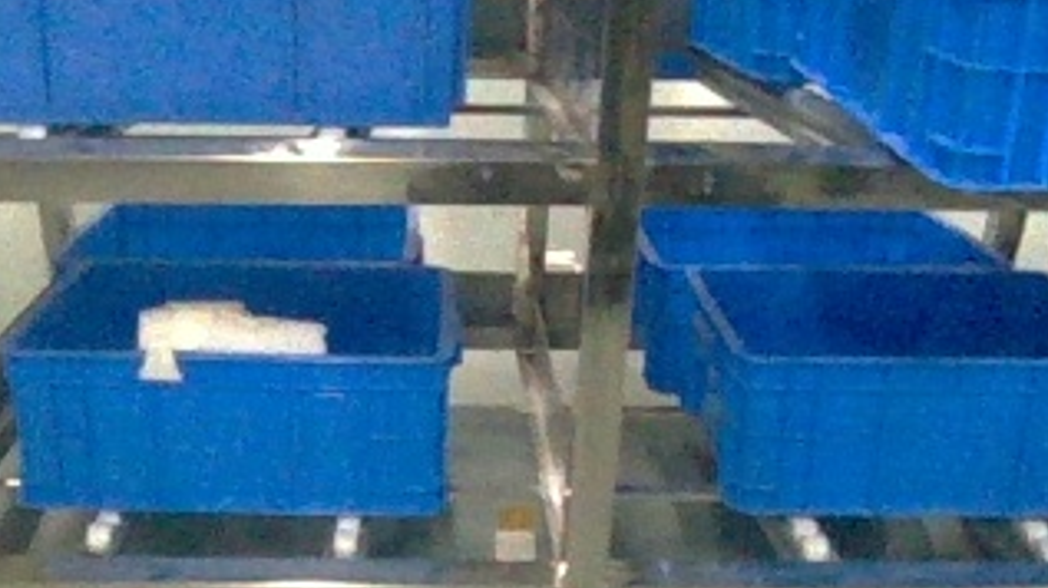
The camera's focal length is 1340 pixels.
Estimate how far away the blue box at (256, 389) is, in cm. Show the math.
Physical size ≈ 40.6 cm
Endpoints: (11, 389), (447, 389)
Size in the image = 447 − 11 = 436 px
Distance = focal length × physical size / size in the image = 1340 × 40.6 / 436 = 124.8 cm
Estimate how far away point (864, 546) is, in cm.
137.0
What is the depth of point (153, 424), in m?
1.256
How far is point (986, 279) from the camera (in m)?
1.548
